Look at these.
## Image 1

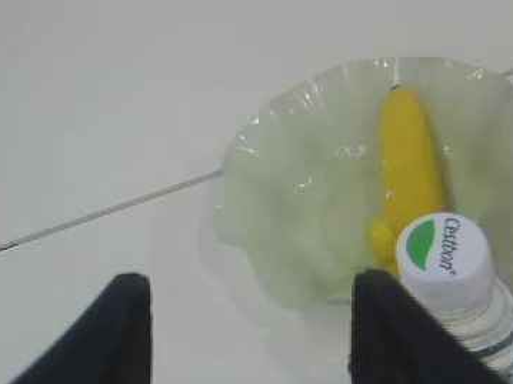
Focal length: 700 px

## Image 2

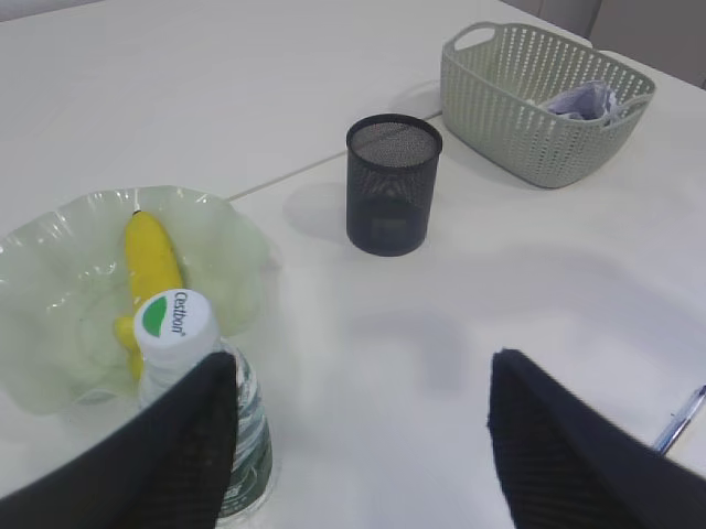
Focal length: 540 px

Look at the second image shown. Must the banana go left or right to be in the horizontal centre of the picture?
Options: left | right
right
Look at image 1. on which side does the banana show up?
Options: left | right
right
